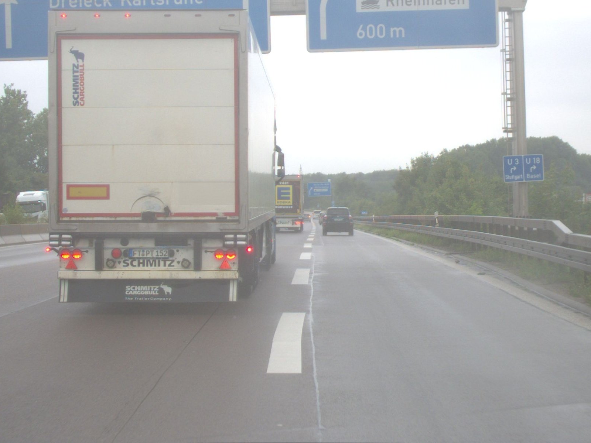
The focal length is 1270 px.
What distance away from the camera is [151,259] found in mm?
15440

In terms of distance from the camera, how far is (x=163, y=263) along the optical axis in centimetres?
1542

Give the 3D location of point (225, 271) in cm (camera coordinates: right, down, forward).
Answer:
(-85, 61, 1536)

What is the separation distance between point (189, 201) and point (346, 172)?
6.38 feet

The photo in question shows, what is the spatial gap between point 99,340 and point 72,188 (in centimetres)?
261

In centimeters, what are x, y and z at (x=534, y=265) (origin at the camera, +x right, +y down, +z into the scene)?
(469, 87, 2489)

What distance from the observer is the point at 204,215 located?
15.4 m

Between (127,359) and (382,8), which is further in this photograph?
(382,8)

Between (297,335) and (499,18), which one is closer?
(297,335)

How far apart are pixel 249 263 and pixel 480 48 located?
25.5 meters

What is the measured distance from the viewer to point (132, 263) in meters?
15.4

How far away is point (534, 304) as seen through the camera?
19.5 m

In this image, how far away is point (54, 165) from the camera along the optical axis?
15419 millimetres

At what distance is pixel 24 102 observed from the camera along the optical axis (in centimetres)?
1524

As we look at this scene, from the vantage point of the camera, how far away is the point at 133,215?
1541cm

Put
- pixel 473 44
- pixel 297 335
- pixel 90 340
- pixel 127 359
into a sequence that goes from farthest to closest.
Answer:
pixel 473 44, pixel 297 335, pixel 90 340, pixel 127 359

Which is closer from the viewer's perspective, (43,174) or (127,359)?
(127,359)

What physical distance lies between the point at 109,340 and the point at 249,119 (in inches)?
134

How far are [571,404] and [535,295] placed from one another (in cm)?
1118

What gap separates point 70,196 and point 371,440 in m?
8.14

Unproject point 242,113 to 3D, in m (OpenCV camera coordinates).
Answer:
(-0.64, -1.31, 15.35)

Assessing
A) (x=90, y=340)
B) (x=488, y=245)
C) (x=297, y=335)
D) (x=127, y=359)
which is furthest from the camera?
(x=488, y=245)

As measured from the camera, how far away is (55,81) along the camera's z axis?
50.6 ft
